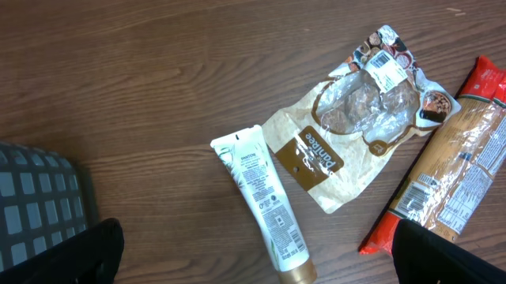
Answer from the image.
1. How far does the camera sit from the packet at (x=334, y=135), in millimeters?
334 mm
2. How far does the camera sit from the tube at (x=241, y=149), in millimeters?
345 mm
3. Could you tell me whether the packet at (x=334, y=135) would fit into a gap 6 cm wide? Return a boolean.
False
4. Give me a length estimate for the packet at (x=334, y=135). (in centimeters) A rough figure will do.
22 cm
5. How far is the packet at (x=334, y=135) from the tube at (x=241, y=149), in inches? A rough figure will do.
5 in
